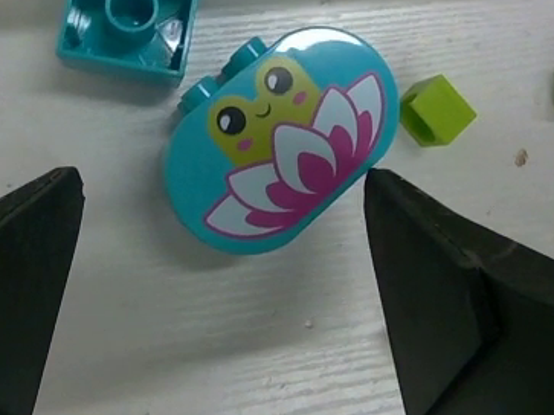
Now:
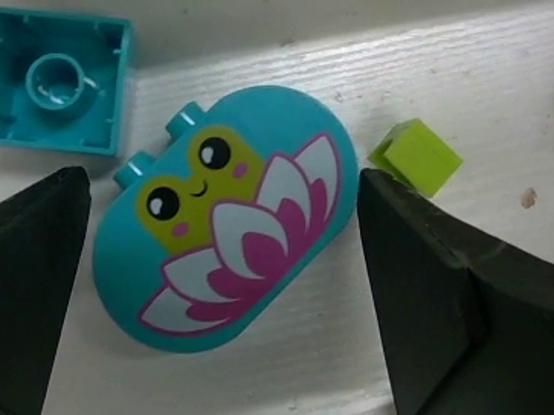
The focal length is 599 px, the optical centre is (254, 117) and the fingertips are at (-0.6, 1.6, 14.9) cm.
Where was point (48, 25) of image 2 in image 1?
out of view
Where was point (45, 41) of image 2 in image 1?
out of view
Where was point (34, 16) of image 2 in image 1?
out of view
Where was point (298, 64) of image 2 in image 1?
[334, 21]
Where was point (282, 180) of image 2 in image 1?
[335, 109]
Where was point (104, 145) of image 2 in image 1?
[174, 68]
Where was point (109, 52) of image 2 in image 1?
out of view
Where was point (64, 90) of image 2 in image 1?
[134, 18]
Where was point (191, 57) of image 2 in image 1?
[240, 4]
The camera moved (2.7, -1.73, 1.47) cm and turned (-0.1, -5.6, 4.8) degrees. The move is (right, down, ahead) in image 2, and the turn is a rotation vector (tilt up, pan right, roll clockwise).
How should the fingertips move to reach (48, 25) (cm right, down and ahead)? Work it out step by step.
In image 1: out of view, so can't triangulate
Depth by eye ≈ 13.6 cm
Right of the camera = (x − centre x) × depth ÷ focal length = (48 − 254) × 13.6 ÷ 599 = -4.7 cm
Down from the camera = (y − centre y) × depth ÷ focal length = (25 − 117) × 13.6 ÷ 599 = -2.1 cm
Offset = (right, down, depth) − fingertips = (-4.7, -2.1, 13.6) − (-0.6, 1.6, 14.9) = (-4.1, -3.7, -1.3) cm
Would the fingertips close on that exact spot? no
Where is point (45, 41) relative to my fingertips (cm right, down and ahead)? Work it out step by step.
In image 1: out of view, so can't triangulate
Depth by eye ≈ 14.0 cm
Right of the camera = (x − centre x) × depth ÷ focal length = (45 − 254) × 14.0 ÷ 599 = -4.9 cm
Down from the camera = (y − centre y) × depth ÷ focal length = (41 − 117) × 14.0 ÷ 599 = -1.8 cm
Offset = (right, down, depth) − fingertips = (-4.9, -1.8, 14.0) − (-0.6, 1.6, 14.9) = (-4.3, -3.4, -0.9) cm
Would the fingertips close on that exact spot? no
